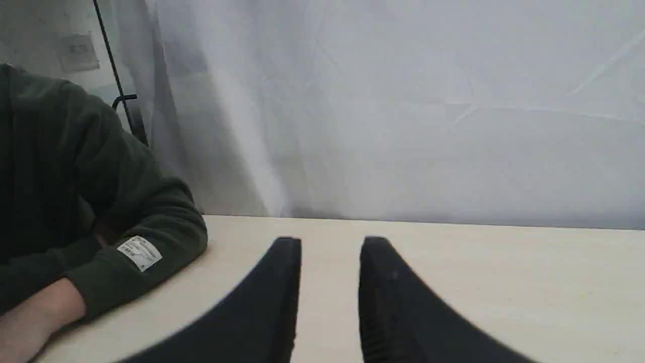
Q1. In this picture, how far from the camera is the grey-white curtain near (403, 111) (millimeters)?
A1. 682 mm

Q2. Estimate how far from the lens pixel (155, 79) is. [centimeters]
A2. 82.0 cm

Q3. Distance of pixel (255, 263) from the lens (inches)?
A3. 27.3 in

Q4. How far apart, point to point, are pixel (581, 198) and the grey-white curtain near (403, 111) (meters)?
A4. 0.274 m

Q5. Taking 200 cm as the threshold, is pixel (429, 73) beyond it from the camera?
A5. no

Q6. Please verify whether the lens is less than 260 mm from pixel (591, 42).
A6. no

